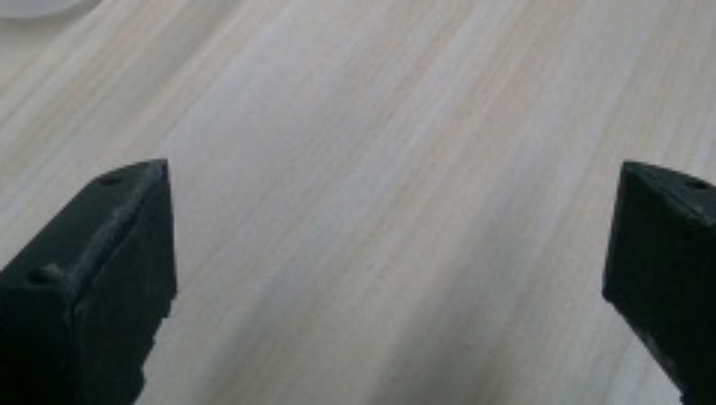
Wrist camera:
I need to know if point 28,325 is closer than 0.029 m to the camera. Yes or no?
No.
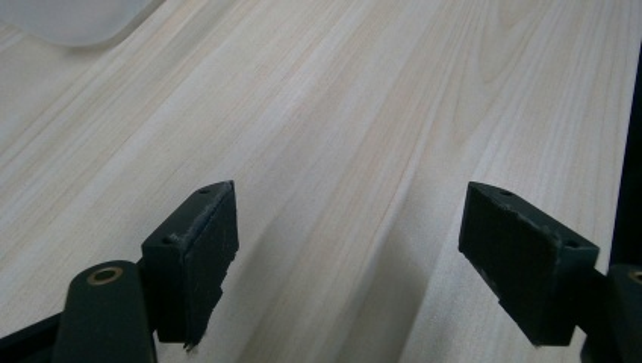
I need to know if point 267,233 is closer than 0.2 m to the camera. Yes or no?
Yes.
